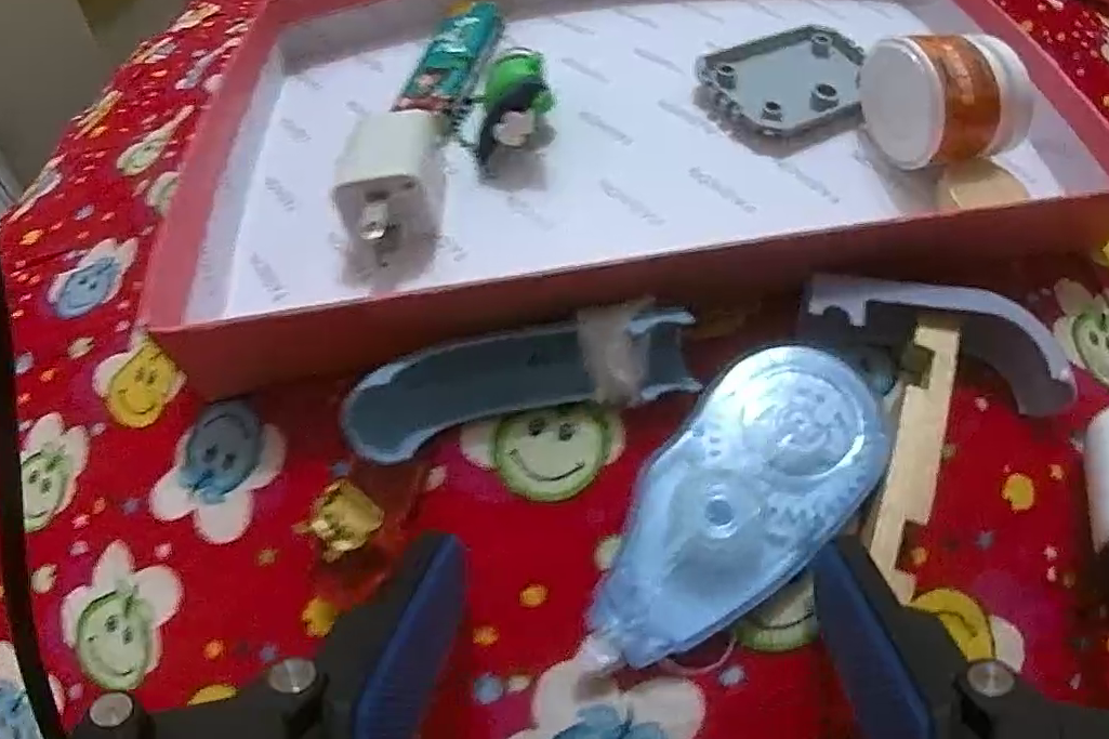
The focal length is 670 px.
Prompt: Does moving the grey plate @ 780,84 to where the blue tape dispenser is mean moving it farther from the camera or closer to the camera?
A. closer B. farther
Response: A. closer

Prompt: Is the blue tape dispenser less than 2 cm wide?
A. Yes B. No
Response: B. No

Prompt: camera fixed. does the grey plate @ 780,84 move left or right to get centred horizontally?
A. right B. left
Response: B. left

